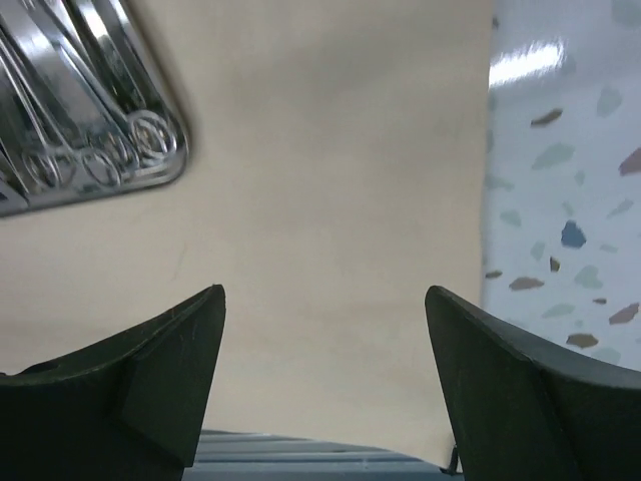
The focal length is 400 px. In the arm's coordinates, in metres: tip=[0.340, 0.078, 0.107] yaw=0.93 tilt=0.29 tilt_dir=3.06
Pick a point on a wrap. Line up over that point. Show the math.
Wrap: pixel (331, 200)
Going straight down, the gripper lands at: (353, 178)
Error right in the image ≈ -0.013 m
Error up in the image ≈ -0.016 m
Image right, in the arm's axes = (cos(yaw), sin(yaw)) = (cos(0.93), sin(0.93)) = (0.598, 0.802)
Image up, in the arm's axes = (-sin(yaw), cos(yaw)) = (-0.802, 0.598)
Move = error right × image right + error up × image up = -0.013 × (0.598, 0.802) + (-0.016) × (-0.802, 0.598) = (0.005, -0.020) m
Target = tip + move = (0.340, 0.078) + (0.005, -0.020) = (0.345, 0.058) m
Distance to move = √(0.005² + (-0.020)²) = 0.021 m
Lined up before moving (within 0.02 m)? 0.021 ≥ 0.02, so no
